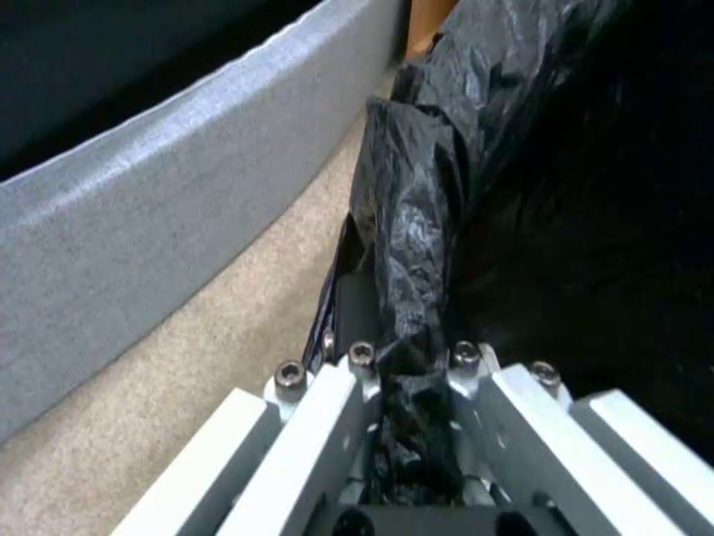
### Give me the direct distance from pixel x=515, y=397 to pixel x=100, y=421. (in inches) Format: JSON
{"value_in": 18}

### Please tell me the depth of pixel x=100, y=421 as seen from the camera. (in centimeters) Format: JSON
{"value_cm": 39}

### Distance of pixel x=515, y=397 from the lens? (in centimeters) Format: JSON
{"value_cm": 8}

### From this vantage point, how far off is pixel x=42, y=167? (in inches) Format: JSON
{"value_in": 12}

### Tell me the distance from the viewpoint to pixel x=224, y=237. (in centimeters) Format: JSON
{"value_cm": 47}

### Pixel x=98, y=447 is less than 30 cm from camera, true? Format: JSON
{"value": false}

